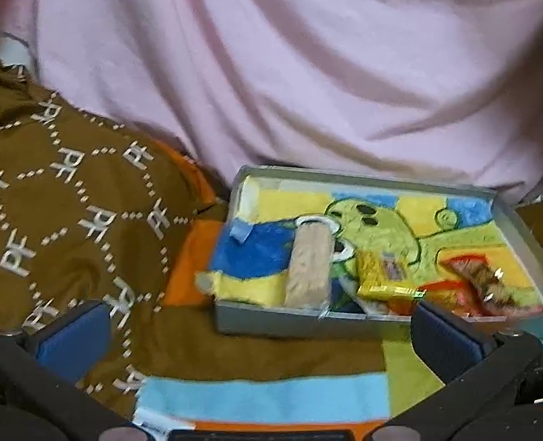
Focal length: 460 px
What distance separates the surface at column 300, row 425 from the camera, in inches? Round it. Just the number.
13
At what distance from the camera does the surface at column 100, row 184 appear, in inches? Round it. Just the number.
15
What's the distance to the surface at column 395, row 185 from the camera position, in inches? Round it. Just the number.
23
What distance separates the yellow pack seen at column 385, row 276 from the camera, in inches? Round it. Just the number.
16
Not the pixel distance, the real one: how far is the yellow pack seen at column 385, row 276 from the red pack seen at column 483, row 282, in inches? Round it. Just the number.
4
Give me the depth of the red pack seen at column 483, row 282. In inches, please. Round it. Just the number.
17
